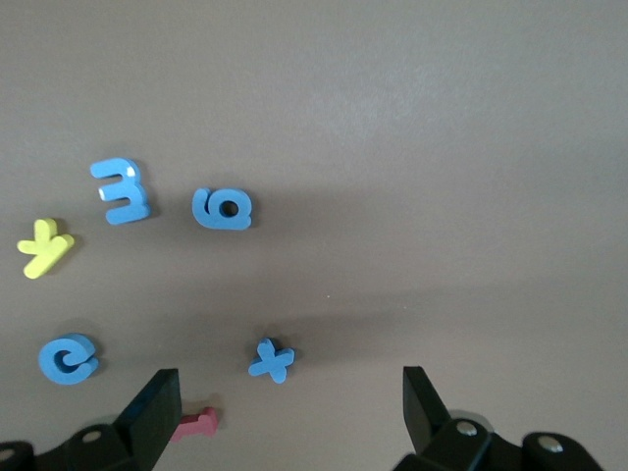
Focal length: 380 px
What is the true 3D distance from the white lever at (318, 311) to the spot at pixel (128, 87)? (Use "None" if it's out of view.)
None

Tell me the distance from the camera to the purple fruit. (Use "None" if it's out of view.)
None

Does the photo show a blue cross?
yes

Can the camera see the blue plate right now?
no

